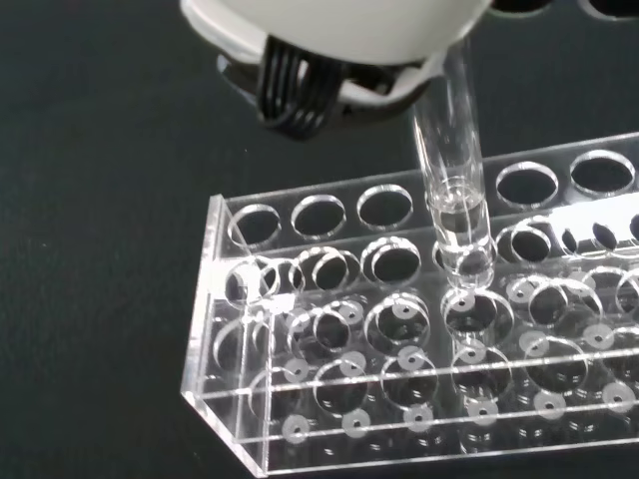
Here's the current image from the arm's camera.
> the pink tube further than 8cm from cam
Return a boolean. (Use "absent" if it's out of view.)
absent
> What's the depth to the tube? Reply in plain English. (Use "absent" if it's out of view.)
17.7cm from the camera.
